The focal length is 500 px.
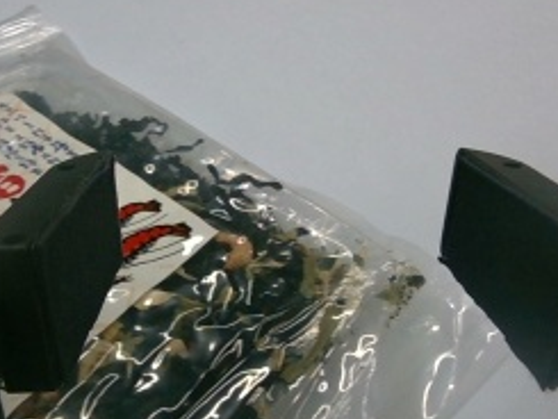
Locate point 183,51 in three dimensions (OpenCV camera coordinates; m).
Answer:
(-0.052, -0.086, 0.265)

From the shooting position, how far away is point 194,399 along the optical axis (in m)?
0.131

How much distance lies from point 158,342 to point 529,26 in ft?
0.944

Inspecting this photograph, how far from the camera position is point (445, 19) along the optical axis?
0.302 metres

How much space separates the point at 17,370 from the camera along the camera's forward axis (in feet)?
0.248

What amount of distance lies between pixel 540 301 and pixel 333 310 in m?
0.081

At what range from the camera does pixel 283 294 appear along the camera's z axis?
15.7 centimetres

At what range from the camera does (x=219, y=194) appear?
0.595 ft

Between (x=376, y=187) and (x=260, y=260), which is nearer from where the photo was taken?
(x=260, y=260)

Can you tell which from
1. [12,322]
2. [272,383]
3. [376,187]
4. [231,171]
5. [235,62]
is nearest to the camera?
[12,322]

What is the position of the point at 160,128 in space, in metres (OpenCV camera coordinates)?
(-0.050, -0.034, 0.206)

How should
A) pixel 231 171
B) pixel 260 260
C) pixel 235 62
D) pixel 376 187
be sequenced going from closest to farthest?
pixel 260 260, pixel 231 171, pixel 376 187, pixel 235 62

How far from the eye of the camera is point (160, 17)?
284 mm

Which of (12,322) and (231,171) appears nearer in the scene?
(12,322)

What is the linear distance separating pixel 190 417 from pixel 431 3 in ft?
0.936

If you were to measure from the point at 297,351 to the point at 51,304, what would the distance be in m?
0.088

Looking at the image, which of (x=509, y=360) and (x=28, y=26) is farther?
(x=28, y=26)

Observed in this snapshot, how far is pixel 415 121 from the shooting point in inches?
9.51

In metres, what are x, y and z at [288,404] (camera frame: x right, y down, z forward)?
(0.002, 0.054, 0.139)

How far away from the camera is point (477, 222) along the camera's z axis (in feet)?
0.325

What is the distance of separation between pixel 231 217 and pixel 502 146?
5.47 inches

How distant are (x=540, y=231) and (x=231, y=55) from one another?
0.212m

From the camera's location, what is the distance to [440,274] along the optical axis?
0.182m
